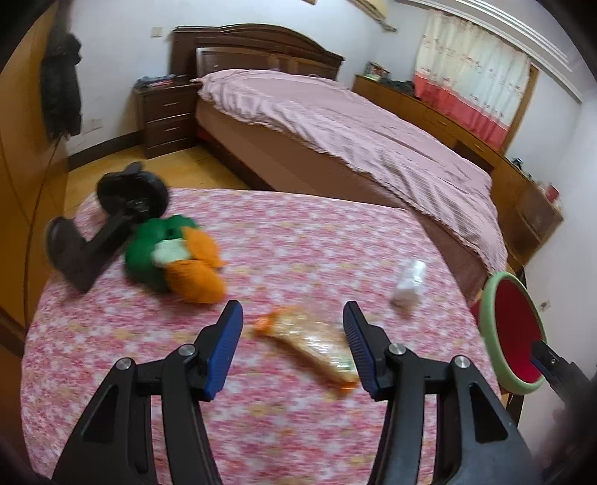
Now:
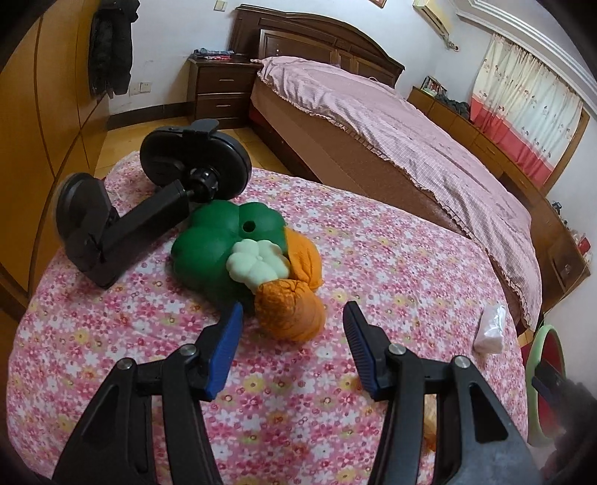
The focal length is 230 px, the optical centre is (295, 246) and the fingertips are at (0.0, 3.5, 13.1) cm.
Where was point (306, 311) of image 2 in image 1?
[199, 278]
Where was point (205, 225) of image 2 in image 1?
[142, 237]
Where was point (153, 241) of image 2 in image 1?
[112, 255]
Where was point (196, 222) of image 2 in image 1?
[137, 236]
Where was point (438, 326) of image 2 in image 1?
[343, 285]
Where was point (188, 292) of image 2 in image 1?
[138, 284]
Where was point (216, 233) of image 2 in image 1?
[148, 241]
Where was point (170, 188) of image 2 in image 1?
[116, 217]
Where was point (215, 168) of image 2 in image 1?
[146, 197]
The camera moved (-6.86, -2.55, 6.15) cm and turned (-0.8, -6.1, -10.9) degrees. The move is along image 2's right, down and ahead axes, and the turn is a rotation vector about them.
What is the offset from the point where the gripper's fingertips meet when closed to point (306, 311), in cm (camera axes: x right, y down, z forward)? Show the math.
Same point in image 1: (199, 278)
Lens distortion: too large to triangulate
Depth by eye ~ 12.0 cm
Right of the camera = (x - centre x) * depth / focal length = (306 - 295) * 12.0 / 230 = 0.6 cm
Down from the camera = (y - centre y) * depth / focal length = (311 - 246) * 12.0 / 230 = 3.4 cm
Offset = (right, down, depth) - fingertips = (0.6, 3.4, 12.0) - (0.0, 3.5, 13.1) = (0.6, -0.1, -1.1) cm
Between the fingers? yes
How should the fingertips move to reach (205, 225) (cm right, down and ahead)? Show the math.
Same point in image 1: (142, 237)
Lens distortion: too large to triangulate
Depth by eye ~ 15.3 cm
Right of the camera ~ -6.4 cm
Down from the camera ~ -1.5 cm
Offset = (right, down, depth) - fingertips = (-6.4, -1.5, 15.3) - (0.0, 3.5, 13.1) = (-6.4, -5.0, 2.2) cm
Between the fingers? no
